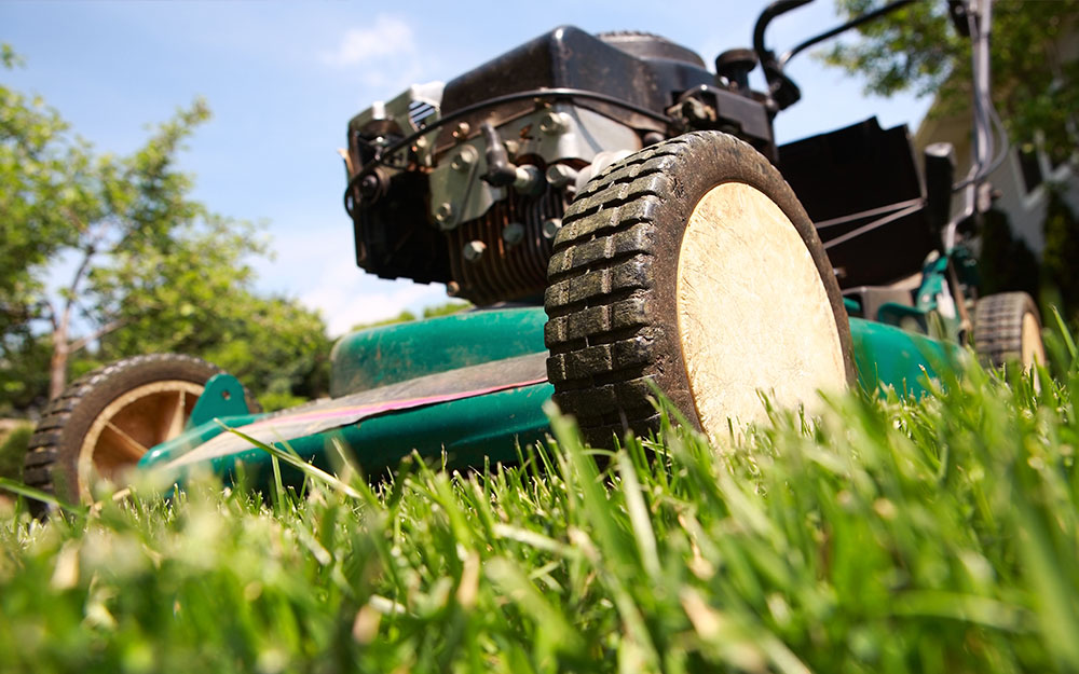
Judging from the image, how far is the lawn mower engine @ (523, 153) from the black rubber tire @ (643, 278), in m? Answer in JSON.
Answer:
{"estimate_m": 0.390}
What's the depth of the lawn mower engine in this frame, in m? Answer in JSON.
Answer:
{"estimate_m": 1.096}
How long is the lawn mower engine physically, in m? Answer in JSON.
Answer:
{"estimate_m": 0.383}
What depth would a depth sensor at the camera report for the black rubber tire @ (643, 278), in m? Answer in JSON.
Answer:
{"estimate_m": 0.732}
